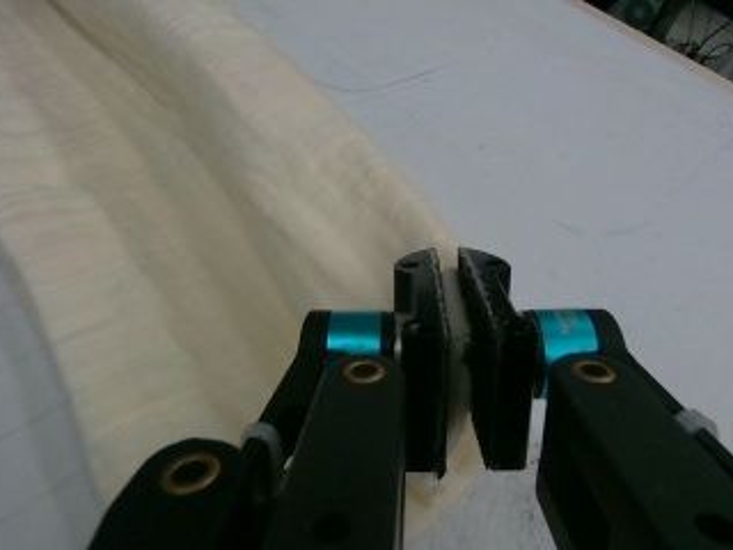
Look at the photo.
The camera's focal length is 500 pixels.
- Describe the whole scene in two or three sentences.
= A black two-fingered gripper with shiny blue parts reaches in from the bottom of the view, over a pale surface with faint lines on it. A long, rumpled cream cloth runs from the upper left down towards the gripper. In the top right corner, past the edge of the surface, there is a dark area with some thin cables.
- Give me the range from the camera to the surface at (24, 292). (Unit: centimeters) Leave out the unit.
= 15.4
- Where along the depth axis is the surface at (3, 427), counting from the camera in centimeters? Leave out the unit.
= 13.0
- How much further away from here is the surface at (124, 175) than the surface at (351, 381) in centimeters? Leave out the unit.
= 12.2
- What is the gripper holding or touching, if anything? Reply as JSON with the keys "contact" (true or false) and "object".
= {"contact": true, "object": "pale material between the jaws, apparently the edge of the cream cloth"}
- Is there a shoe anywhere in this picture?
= No, there is no shoe in the picture.
